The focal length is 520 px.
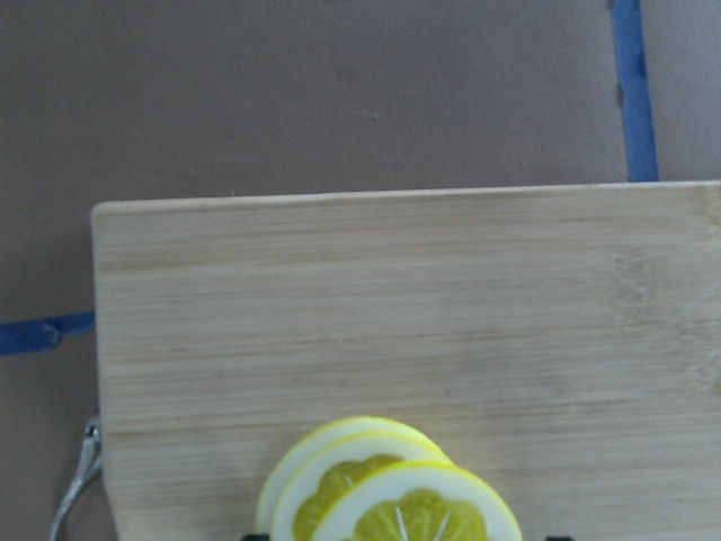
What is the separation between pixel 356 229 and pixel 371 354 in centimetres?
3.6

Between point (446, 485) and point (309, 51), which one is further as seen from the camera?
point (309, 51)

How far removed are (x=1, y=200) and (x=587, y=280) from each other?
7.05 inches

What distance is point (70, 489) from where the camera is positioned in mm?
159

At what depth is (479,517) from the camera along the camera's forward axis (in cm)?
13.1

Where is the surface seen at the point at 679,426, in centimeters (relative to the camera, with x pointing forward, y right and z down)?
(15.4, 9.4, 4.7)

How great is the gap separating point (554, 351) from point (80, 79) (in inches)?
6.54

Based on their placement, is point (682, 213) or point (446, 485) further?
point (682, 213)

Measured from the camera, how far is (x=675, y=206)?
15.4cm

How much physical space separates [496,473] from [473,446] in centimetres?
1.0

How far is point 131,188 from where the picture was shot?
16.3cm

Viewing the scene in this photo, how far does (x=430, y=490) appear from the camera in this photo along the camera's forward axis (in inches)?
5.13

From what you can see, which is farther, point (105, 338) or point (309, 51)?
point (309, 51)

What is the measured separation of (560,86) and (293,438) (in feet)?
0.456

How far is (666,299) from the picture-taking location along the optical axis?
0.505ft

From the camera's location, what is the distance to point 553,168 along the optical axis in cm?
17.1

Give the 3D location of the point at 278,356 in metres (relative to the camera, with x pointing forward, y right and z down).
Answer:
(0.147, -0.023, 0.025)

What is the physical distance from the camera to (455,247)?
15.0cm

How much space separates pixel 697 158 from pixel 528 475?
11.8 centimetres

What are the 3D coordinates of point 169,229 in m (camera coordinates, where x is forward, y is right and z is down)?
(0.145, -0.053, -0.011)

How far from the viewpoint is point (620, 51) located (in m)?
0.172
